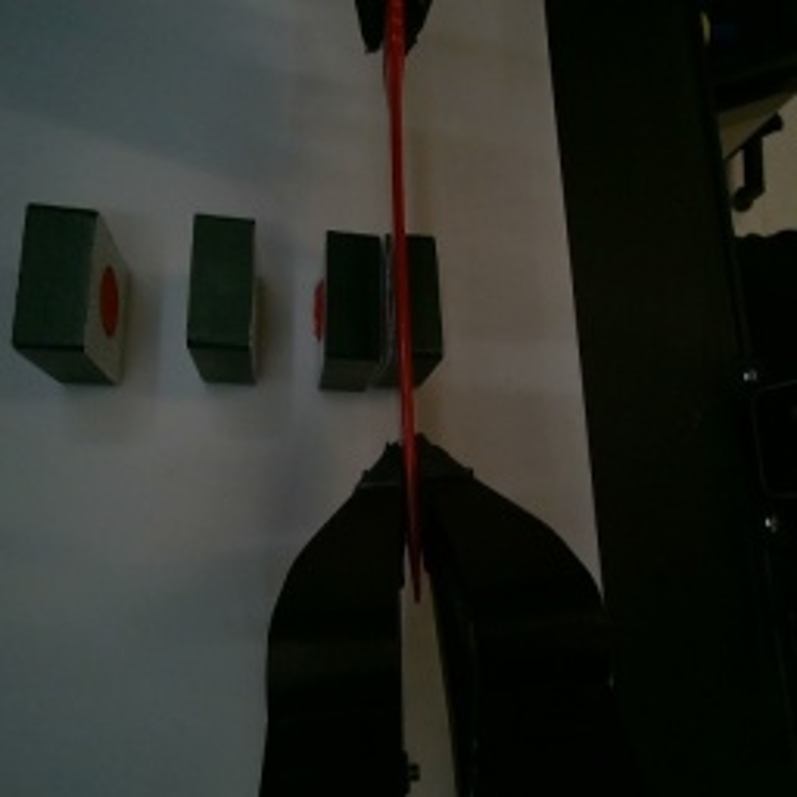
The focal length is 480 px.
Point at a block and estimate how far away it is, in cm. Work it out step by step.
Pixel: (73, 291)
Edges: (19, 290), (124, 297)
Apparent size = √((124 − 19)² + (297 − 290)²) = 105 px
Real size ≈ 3.0 cm
Depth = focal length × real size ÷ apparent size = 480 × 3.0 ÷ 105 = 13.7 cm
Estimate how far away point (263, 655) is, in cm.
15.7
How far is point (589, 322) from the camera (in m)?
0.21
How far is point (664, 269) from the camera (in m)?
0.23
